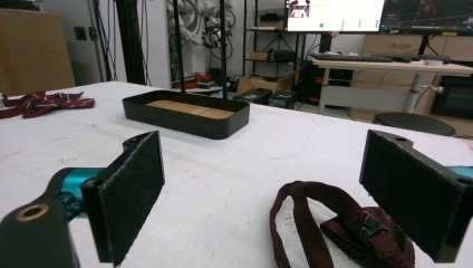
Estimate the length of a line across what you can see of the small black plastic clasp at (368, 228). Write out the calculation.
Physical size ≈ 1.8 cm
Opposite edges: (357, 238), (378, 221)
Size in the image = √((378 - 357)² + (238 - 221)²) = 27 px
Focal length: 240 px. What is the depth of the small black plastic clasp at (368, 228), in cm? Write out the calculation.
Distance = focal length · physical size / size in the image = 240 · 1.8 / 27 = 16.0 cm
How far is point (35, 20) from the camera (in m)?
1.613
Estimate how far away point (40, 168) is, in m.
0.253
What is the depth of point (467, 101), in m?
2.048
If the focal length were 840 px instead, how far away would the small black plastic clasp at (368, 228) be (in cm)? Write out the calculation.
Distance = focal length · physical size / size in the image = 840 · 1.8 / 27 = 56.0 cm
